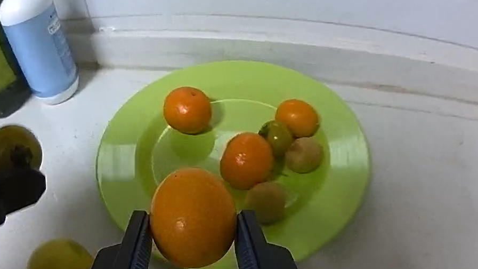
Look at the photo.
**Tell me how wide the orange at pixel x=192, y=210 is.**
3.0 cm

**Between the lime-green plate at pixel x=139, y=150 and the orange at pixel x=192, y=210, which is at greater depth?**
The lime-green plate

